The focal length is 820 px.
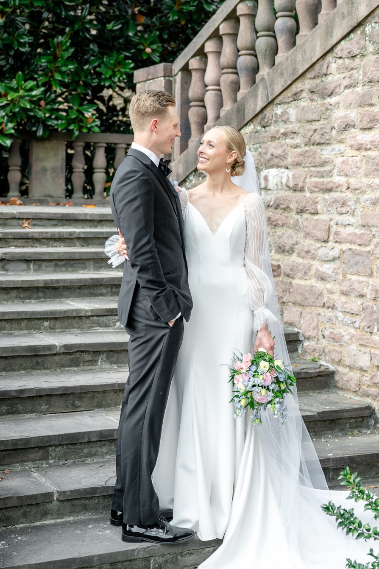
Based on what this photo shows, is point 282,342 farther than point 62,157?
No

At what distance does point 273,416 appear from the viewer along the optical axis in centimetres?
444

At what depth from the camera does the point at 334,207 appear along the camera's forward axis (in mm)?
5809

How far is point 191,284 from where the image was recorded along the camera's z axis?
429 centimetres

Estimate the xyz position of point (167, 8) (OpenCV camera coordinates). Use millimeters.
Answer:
(-254, -3155, 9139)

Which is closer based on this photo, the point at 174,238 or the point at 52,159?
the point at 174,238

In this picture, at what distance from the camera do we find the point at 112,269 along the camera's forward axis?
687cm

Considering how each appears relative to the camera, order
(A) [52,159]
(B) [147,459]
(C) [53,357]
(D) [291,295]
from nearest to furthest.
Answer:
(B) [147,459] → (C) [53,357] → (D) [291,295] → (A) [52,159]

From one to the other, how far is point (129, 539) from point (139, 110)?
6.65 ft

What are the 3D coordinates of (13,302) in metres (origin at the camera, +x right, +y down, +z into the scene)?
(-1.28, 0.13, 6.02)

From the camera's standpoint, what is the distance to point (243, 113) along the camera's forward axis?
6.65 m

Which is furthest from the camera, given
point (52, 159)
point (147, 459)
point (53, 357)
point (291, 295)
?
point (52, 159)

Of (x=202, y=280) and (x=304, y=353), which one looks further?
(x=304, y=353)

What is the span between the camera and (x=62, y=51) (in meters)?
8.65

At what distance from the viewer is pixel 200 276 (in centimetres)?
428

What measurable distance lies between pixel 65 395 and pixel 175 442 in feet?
2.97

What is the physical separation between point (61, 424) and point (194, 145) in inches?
130

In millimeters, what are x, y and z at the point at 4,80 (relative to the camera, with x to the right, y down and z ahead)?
(-1988, -2189, 8692)

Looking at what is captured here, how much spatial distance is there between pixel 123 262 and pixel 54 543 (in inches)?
61.7

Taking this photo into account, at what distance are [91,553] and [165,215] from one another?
1.57 m

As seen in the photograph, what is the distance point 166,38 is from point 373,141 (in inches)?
183

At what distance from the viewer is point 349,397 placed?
18.9ft

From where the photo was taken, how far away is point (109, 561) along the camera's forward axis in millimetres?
3841
